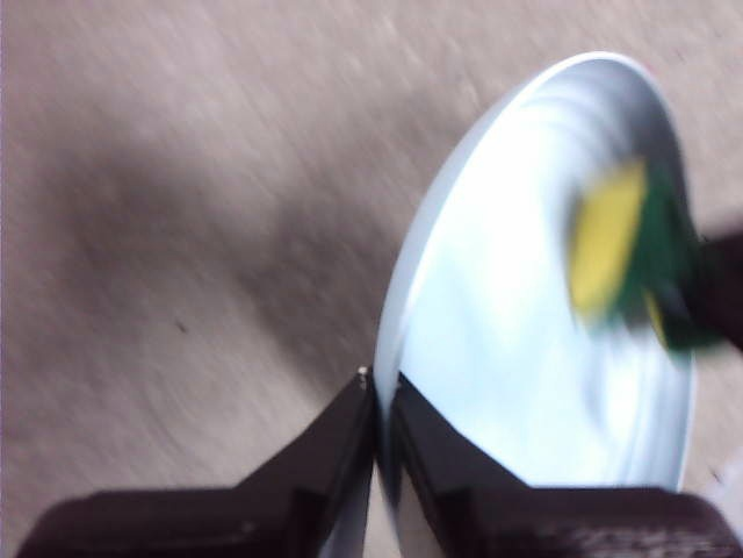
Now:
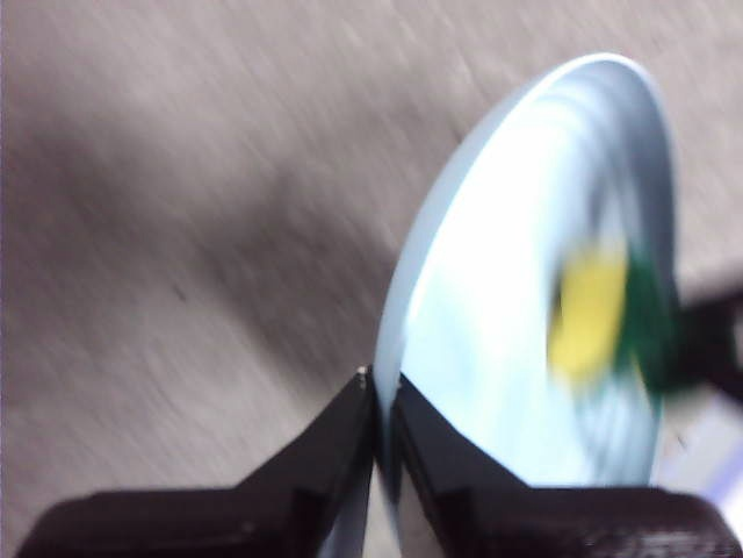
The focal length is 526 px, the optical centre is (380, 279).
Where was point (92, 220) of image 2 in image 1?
[98, 256]
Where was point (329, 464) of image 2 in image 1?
on the gripper
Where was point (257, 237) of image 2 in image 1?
[259, 268]
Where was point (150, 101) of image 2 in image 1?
[155, 139]
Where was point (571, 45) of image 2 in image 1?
hidden
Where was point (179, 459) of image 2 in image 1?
hidden
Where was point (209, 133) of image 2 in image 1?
[212, 167]
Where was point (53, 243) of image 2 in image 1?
[61, 279]
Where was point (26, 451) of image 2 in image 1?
[31, 483]
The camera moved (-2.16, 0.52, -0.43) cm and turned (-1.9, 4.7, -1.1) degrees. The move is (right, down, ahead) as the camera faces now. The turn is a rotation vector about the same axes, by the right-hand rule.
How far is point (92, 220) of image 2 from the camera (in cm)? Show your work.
Same point in image 1: (98, 256)
Lens distortion: small
Without the rotation = (98, 256) rotated by (1.9, -4.7, 1.1) degrees = (40, 231)
Shift in x = 40 - 92 = -52 px
Pixels from centre = 40 - 380 = -340 px
Depth = (focal length · move right - pixels from centre · move ahead) / shift = (526 · (-2.16) - (-340) · (-0.43)) / (-52) = (-1136.16 - 146.2) / (-52) = -1282.36 / (-52) = 24.7 cm
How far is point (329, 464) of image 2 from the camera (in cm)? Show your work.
Same point in image 1: it moves with the camera, so can't triangulate
Depth ≈ 8.6 cm
